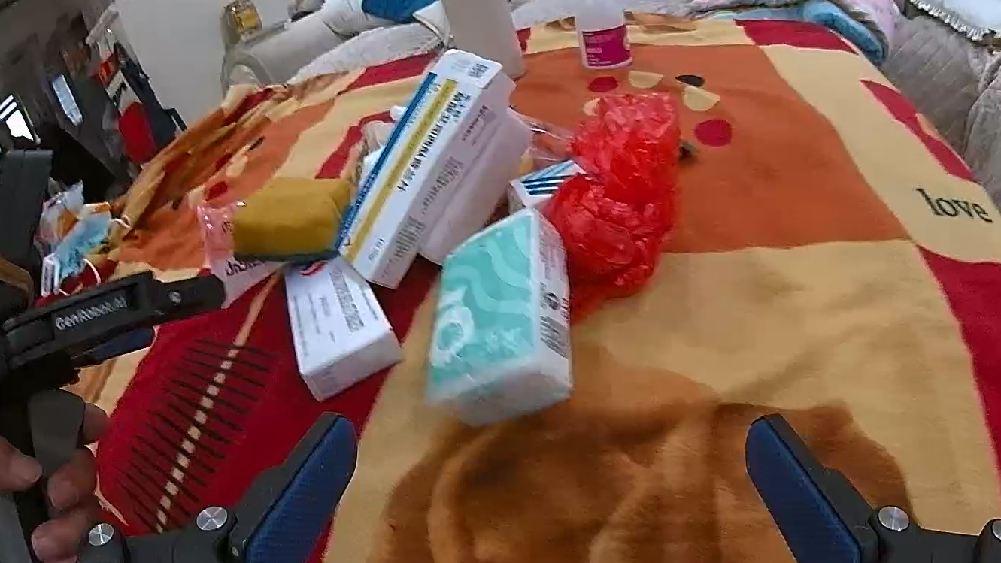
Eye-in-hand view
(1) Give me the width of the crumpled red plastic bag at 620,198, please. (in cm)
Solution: 5.6 cm
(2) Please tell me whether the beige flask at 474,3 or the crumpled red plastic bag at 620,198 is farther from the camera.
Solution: the beige flask
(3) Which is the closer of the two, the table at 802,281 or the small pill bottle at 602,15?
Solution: the table
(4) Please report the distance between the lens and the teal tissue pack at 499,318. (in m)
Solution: 0.162 m
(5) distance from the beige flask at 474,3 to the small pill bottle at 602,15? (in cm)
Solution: 12.4 cm
